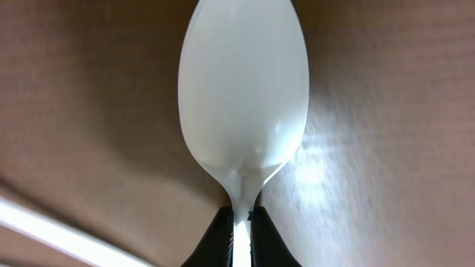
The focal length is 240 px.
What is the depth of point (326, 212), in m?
0.099
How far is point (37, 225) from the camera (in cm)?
10.7
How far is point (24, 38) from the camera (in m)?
0.066
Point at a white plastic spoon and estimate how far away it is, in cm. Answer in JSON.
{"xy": [243, 80], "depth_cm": 6.7}
